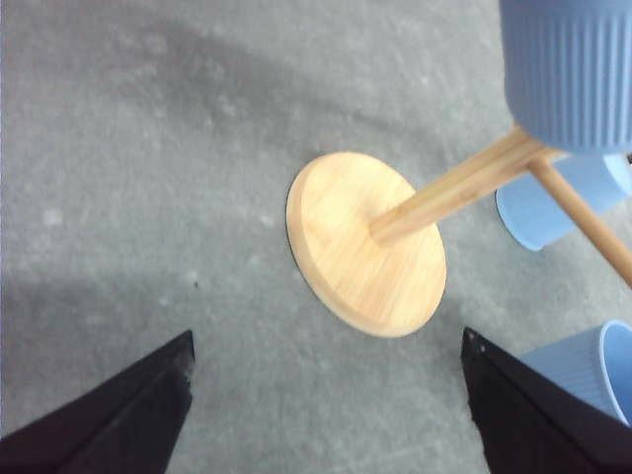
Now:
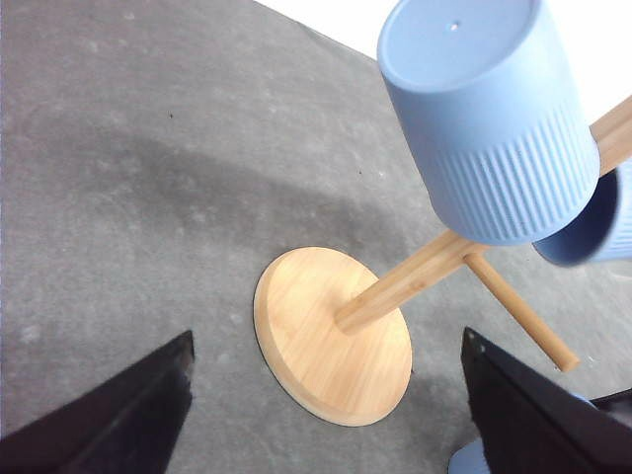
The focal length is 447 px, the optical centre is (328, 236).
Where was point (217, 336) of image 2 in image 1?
[248, 237]
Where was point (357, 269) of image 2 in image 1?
[395, 179]
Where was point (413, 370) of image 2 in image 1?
[445, 289]
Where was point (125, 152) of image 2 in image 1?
[149, 28]
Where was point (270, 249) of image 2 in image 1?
[303, 152]
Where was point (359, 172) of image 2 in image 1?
[401, 76]
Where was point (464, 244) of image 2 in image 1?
[531, 149]
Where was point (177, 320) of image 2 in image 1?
[206, 217]
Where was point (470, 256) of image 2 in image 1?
[536, 162]
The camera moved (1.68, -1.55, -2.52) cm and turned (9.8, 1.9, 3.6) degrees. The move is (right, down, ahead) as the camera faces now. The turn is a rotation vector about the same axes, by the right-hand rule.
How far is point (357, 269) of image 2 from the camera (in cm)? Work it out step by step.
Same point in image 1: (395, 179)
Lens distortion: small
Without the rotation = (395, 179) rotated by (-9.8, -1.9, -3.6) degrees = (378, 252)
Disparity in x = 378 - 357 = 21 px
Pixels from centre = 378 - 328 = 50 px
Depth = (focal length * move right - pixels from centre * move ahead) / disparity = (447 * 1.68 - 50 * (-2.52)) / 21 = (750.96 - (-126)) / 21 = 876.96 / 21 = 41.8 cm
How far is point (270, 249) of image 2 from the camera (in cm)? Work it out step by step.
Same point in image 1: (303, 152)
Lens distortion: small
Without the rotation = (303, 152) rotated by (-9.8, -1.9, -3.6) degrees = (286, 231)
Disparity in y = 231 - 249 = -18 px
Pixels from centre = 231 - 236 = -5 px
Depth = (focal length * move down - pixels from centre * move ahead) / disparity = (447 * (-1.55) - (-5) * (-2.52)) / (-18) = (-692.85 - 12.6) / (-18) = -705.45 / (-18) = 39.2 cm
